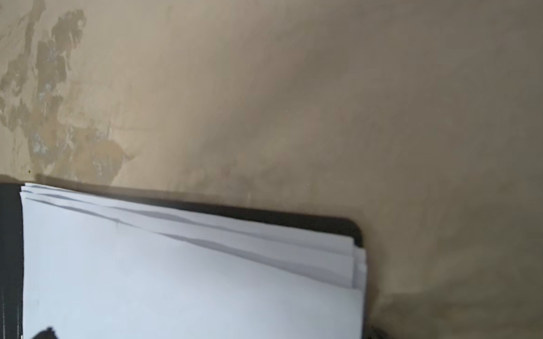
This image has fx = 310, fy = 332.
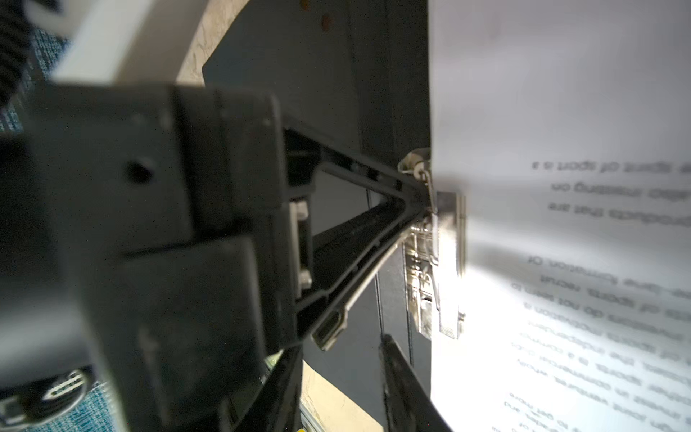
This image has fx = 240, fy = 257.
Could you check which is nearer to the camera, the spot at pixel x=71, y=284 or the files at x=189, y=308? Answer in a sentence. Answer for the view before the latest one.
Between the files at x=189, y=308 and the spot at pixel x=71, y=284, the nearer to the camera turns out to be the files at x=189, y=308.

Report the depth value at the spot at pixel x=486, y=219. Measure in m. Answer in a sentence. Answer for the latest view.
The depth of the spot at pixel x=486, y=219 is 0.101 m.

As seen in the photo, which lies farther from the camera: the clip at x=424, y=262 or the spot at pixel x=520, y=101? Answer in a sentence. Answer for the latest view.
Between the spot at pixel x=520, y=101 and the clip at x=424, y=262, the one that lies farther from the camera is the clip at x=424, y=262.

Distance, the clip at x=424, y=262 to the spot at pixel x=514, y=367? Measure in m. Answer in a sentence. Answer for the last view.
As the crow flies, the clip at x=424, y=262 to the spot at pixel x=514, y=367 is 0.058 m.

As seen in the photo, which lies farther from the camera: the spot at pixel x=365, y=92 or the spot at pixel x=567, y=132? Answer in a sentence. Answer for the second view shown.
Of the spot at pixel x=365, y=92 and the spot at pixel x=567, y=132, the more remote from the camera is the spot at pixel x=365, y=92.

